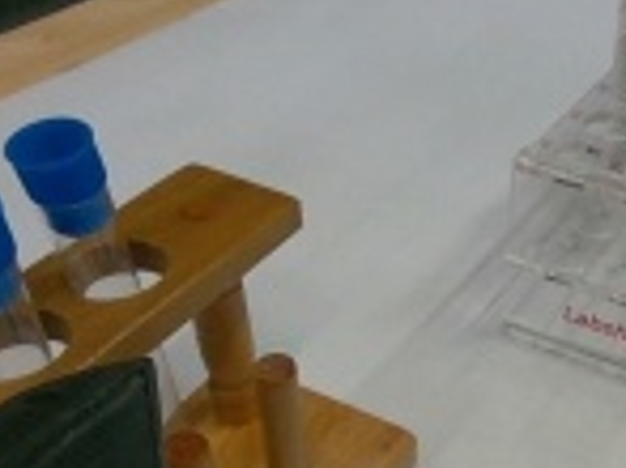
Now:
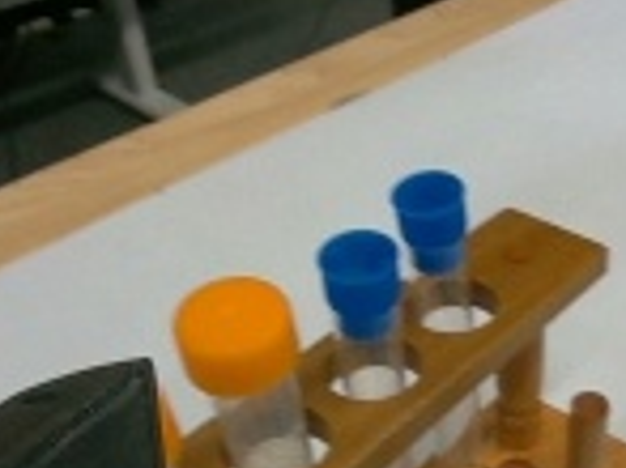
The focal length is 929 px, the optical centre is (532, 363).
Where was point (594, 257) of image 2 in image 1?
[283, 210]
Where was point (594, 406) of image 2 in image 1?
[280, 368]
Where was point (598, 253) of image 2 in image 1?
[289, 206]
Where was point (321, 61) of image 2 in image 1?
[47, 26]
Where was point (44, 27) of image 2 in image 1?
out of view
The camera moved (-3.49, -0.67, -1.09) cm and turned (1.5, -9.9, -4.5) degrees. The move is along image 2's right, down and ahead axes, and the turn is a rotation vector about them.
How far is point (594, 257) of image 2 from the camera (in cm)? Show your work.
Same point in image 1: (283, 210)
Lens distortion: small
Without the rotation = (283, 210) rotated by (-1.5, 9.9, 4.5) degrees = (461, 227)
Parallax in x = 461 - 594 = -133 px
Pixels from centre = 461 - 532 = -71 px
Depth = (focal length × move right - pixels from centre × move ahead) / parallax = (929 × (-3.49) - (-71) × (-1.09)) / (-133) = (-3242.21 - 77.39) / (-133) = -3319.6 / (-133) = 25.0 cm
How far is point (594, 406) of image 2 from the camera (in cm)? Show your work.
Same point in image 1: (280, 368)
Lens distortion: small
Without the rotation = (280, 368) rotated by (-1.5, 9.9, 4.5) degrees = (445, 379)
Parallax in x = 445 - 594 = -149 px
Pixels from centre = 445 - 532 = -87 px
Depth = (focal length × move right - pixels from centre × move ahead) / parallax = (929 × (-3.49) - (-87) × (-1.09)) / (-149) = (-3242.21 - 94.83) / (-149) = -3337.04 / (-149) = 22.4 cm
